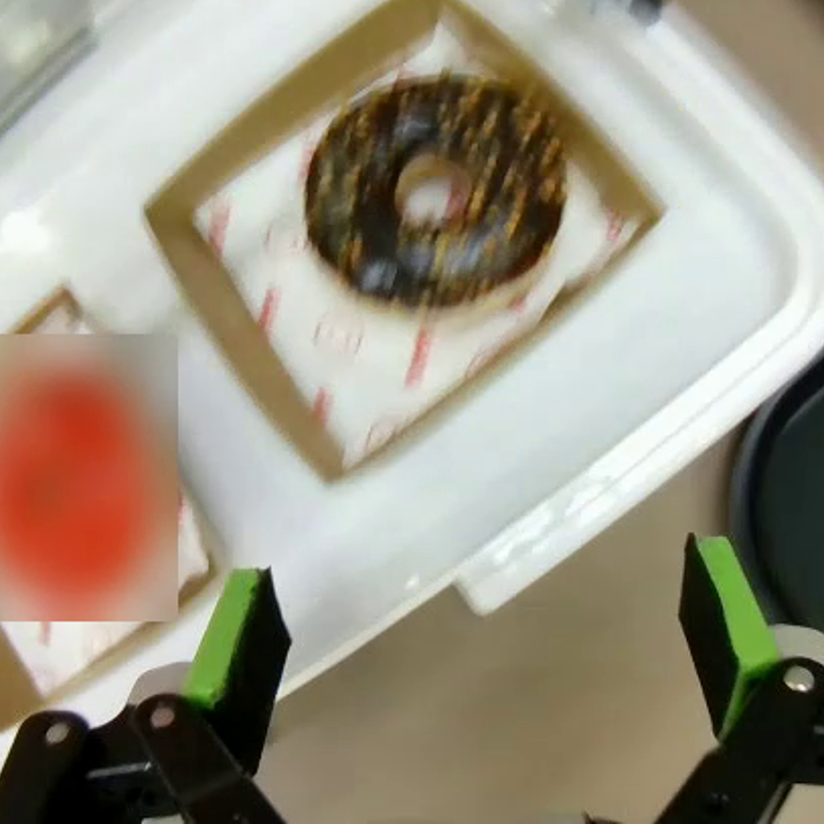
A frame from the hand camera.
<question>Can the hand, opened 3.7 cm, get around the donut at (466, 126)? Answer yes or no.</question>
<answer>No.</answer>
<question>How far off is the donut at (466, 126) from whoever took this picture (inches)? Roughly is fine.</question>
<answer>10</answer>
